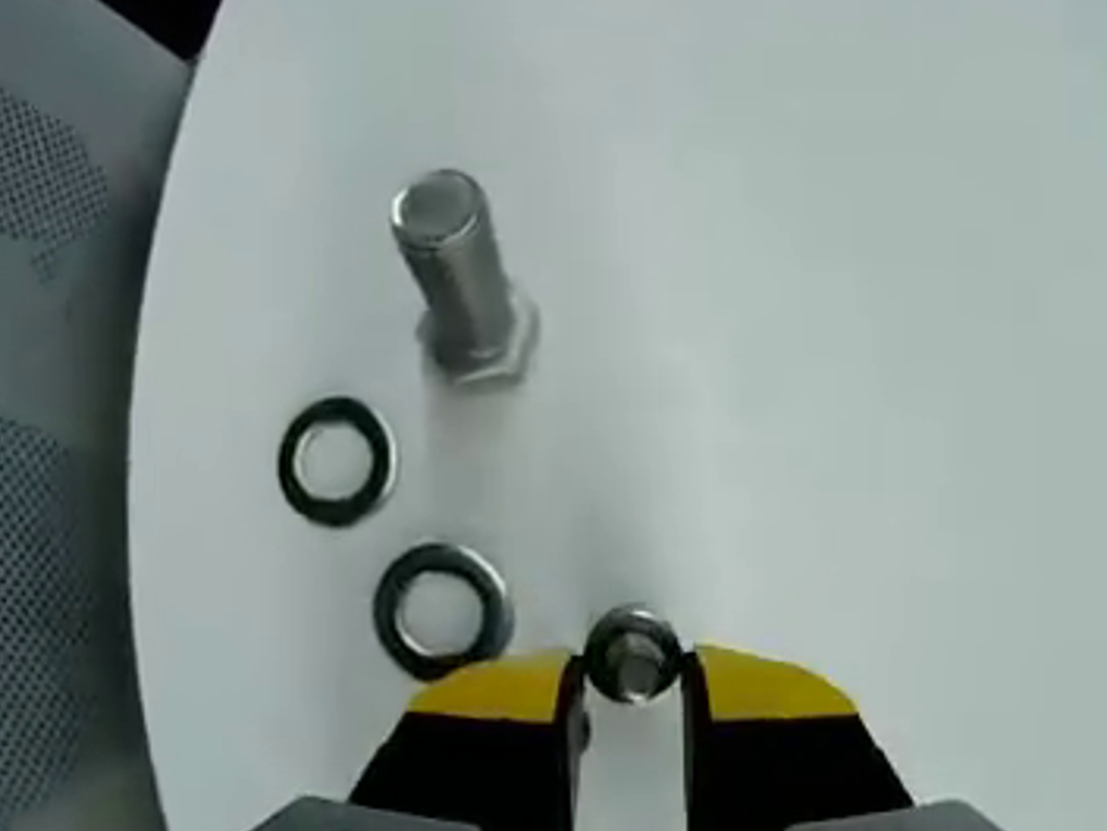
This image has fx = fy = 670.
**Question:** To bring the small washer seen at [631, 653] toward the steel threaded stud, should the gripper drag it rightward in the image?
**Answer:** No.

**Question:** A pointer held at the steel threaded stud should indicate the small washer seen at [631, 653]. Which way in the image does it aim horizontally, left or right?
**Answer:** Right.

